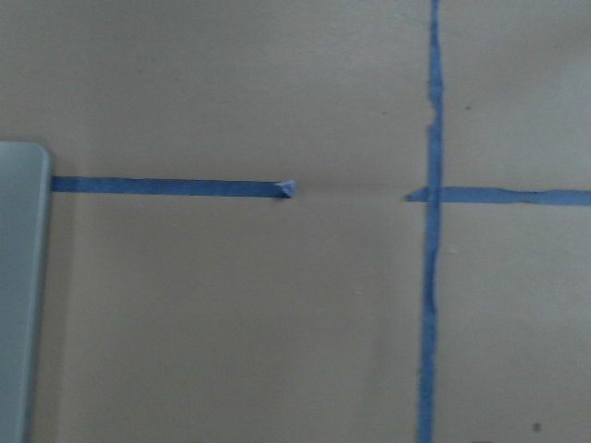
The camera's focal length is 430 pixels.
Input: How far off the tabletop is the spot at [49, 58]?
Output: Approx. 0.0cm
